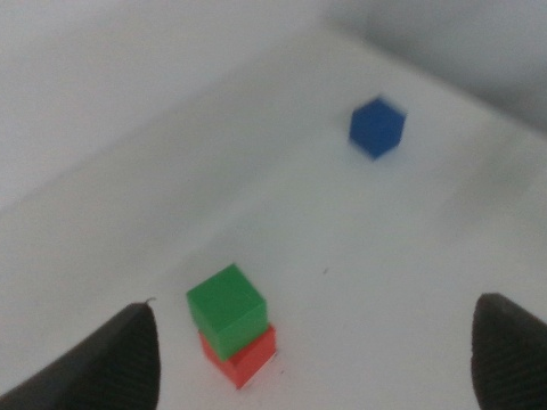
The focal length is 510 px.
| the green cube L/R of the jaws | left |
| the green cube forward separation from the fingertips along the gripper's axis | 27.2 centimeters |
